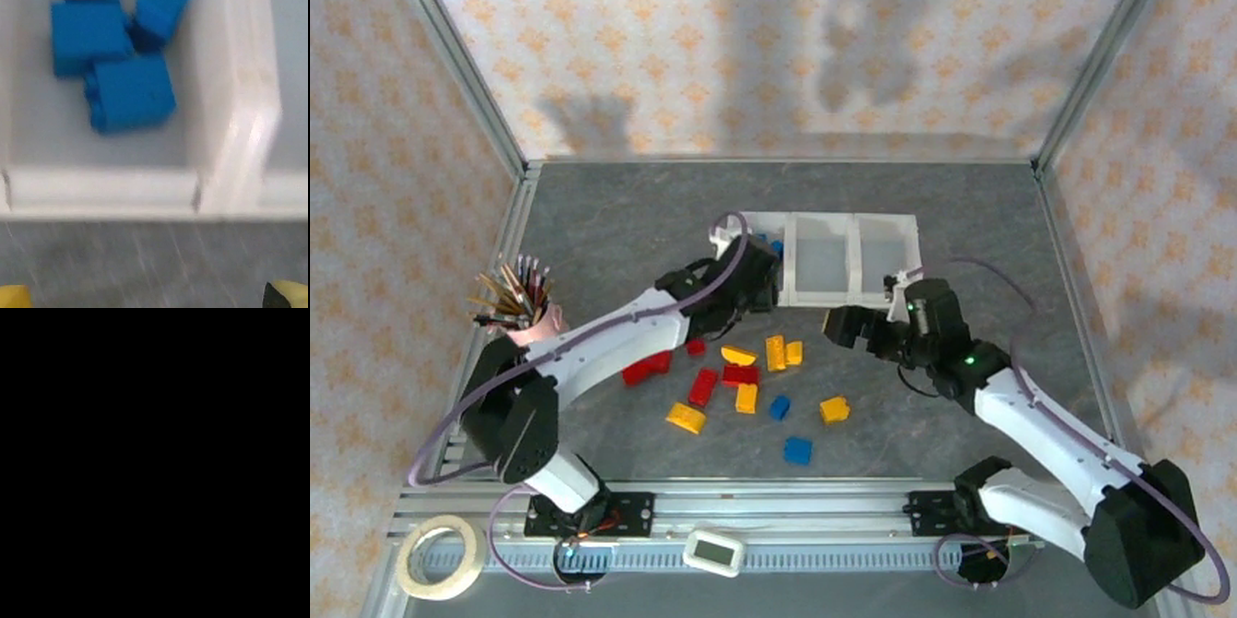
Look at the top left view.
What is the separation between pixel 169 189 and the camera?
20.7 cm

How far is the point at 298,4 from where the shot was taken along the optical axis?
297 millimetres

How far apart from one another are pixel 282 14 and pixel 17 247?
0.738 feet

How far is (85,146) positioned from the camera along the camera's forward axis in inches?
9.57

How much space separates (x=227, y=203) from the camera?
0.214 meters

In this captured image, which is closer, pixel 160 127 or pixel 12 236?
pixel 12 236

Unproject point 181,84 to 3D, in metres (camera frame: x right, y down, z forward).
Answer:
(0.017, -0.042, 0.261)

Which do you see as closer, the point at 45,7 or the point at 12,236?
the point at 12,236

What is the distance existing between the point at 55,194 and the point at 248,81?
101mm

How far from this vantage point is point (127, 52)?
0.757ft

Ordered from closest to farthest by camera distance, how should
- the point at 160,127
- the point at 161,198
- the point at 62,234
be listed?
1. the point at 161,198
2. the point at 62,234
3. the point at 160,127

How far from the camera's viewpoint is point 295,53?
0.287 metres

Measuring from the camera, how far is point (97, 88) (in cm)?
22.3

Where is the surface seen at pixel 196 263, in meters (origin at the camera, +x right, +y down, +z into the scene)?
(0.023, 0.061, 0.243)

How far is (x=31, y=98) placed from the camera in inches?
9.55

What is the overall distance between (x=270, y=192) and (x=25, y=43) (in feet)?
0.530

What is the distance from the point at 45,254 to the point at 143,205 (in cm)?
6.2

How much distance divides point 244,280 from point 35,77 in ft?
0.547

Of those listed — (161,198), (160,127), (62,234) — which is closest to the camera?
(161,198)

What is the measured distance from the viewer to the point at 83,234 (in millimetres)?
233

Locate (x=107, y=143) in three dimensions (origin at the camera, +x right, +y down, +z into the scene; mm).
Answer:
(-27, -6, 246)

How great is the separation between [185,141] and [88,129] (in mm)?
56

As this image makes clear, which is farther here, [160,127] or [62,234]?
[160,127]
